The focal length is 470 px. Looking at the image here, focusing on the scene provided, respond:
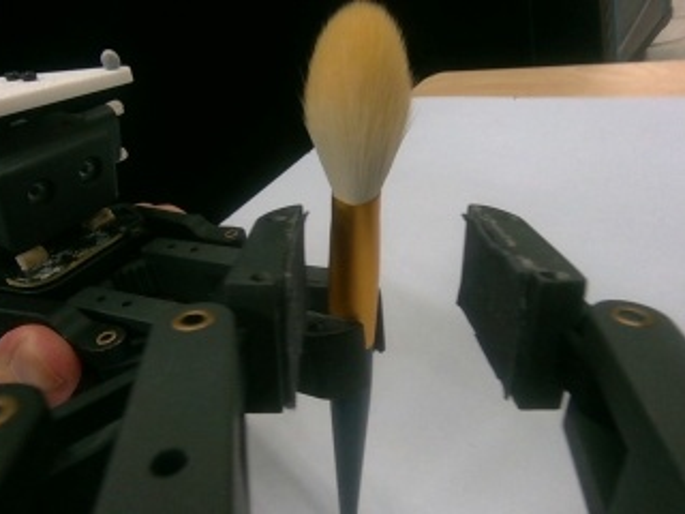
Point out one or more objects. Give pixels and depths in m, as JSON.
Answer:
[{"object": "brush", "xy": [354, 170], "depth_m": 0.087}]

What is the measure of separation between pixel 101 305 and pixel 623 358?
0.427 feet

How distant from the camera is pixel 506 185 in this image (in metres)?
0.355

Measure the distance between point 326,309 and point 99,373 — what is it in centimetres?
6.2

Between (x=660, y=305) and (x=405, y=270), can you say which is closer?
(x=660, y=305)

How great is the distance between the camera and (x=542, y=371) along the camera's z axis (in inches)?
3.21

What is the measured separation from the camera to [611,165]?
323 mm

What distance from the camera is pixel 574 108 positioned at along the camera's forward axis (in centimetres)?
39.5

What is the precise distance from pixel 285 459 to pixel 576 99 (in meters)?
0.375

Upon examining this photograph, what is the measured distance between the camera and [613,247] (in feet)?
0.887

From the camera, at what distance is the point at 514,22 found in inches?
49.08

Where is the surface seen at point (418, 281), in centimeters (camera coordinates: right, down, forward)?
(5.2, 1.7, 31.6)

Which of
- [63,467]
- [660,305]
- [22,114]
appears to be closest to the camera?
[63,467]

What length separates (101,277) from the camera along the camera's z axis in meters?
0.158

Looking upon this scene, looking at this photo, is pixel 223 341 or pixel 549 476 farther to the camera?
pixel 549 476

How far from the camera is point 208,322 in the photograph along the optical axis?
0.072m

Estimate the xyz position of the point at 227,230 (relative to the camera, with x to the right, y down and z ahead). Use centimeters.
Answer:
(-4.3, -1.0, 17.6)

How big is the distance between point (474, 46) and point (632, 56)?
0.730 metres
